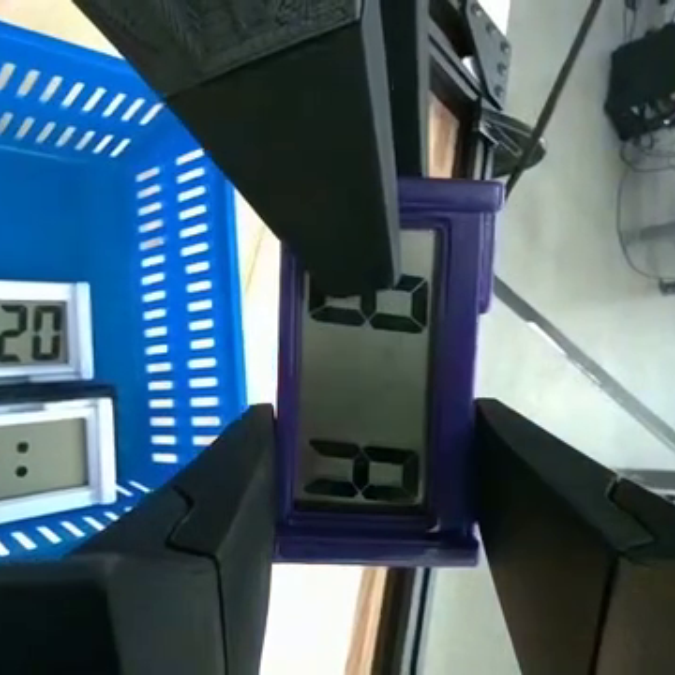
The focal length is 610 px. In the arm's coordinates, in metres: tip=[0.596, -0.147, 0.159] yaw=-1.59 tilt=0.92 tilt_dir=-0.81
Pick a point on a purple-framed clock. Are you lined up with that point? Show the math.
Purple-framed clock: at (377, 405)
Spot straight below the gripper: (390, 439)
Gap right in the picture ~ -0.011 m
Gap up in the picture ~ 0.005 m
Picture right, in the arm's axes = (cos(yaw), sin(yaw)) = (cos(-1.59), sin(-1.59)) = (-0.019, -1.000)
Picture up, in the arm's axes = (-sin(yaw), cos(yaw)) = (1.000, -0.019)
Move = gap right * picture right + gap up * picture up = -0.011 * (-0.019, -1.000) + 0.005 * (1.000, -0.019) = (0.005, 0.011) m
Goal = tip + move = (0.596, -0.147) + (0.005, 0.011) = (0.601, -0.136) m
Distance to move = sqrt(0.005**2 + 0.011**2) = 0.012 m
Lined up (within 0.02 m)? 0.012 < 0.02, so yes
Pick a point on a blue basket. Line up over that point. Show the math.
Blue basket: at (32, 210)
Spot straight below the gripper: (390, 439)
Gap right in the picture ~ -0.023 m
Gap up in the picture ~ 0.090 m
Picture right, in the arm's axes = (cos(yaw), sin(yaw)) = (cos(-1.59), sin(-1.59)) = (-0.019, -1.000)
Picture up, in the arm's axes = (-sin(yaw), cos(yaw)) = (1.000, -0.019)
Move = gap right * picture right + gap up * picture up = -0.023 * (-0.019, -1.000) + 0.090 * (1.000, -0.019) = (0.090, 0.021) m
Goal = tip + move = (0.596, -0.147) + (0.090, 0.021) = (0.686, -0.126) m
Distance to move = sqrt(0.090**2 + 0.021**2) = 0.092 m
Lined up already (within 0.02 m)? 0.092 >= 0.02, so no
